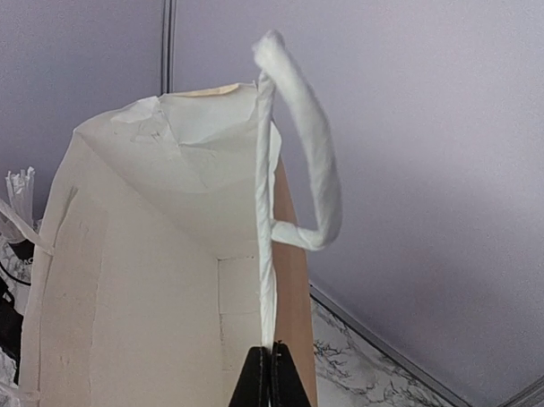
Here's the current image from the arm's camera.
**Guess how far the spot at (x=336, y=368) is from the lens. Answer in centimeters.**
54.1 centimetres.

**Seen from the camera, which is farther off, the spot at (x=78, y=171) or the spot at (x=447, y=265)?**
The spot at (x=447, y=265).

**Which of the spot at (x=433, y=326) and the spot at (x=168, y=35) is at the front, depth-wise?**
The spot at (x=433, y=326).

